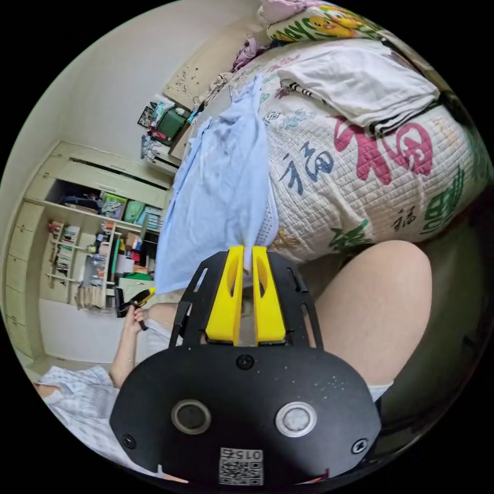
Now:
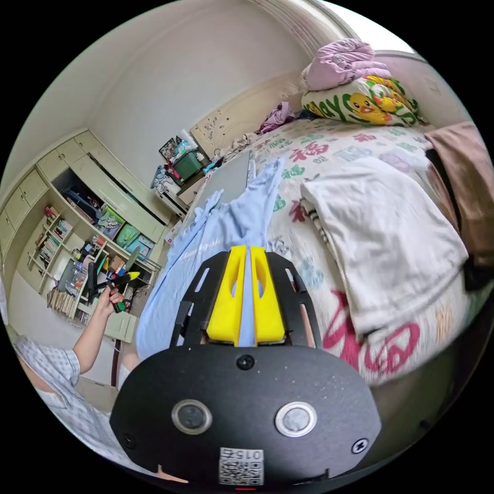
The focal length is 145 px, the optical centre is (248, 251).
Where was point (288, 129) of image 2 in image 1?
[261, 58]
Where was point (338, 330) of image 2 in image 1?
[346, 133]
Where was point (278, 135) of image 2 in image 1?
[253, 64]
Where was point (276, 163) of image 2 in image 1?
[255, 77]
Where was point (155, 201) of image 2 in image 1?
[149, 171]
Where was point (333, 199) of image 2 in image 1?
[306, 69]
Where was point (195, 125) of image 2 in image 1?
[166, 85]
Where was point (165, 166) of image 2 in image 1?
[148, 133]
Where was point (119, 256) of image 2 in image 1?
[132, 232]
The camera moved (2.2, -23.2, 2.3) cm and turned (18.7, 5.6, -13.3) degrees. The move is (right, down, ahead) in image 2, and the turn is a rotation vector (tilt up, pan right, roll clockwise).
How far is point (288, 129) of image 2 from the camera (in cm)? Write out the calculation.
Match in image 1: (261, 58)
Lens distortion: too large to triangulate
Depth by eye ~ 108.9 cm
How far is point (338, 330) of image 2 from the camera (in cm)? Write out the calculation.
Match in image 1: (346, 133)
Lens distortion: too large to triangulate
Depth by eye ~ 20.6 cm
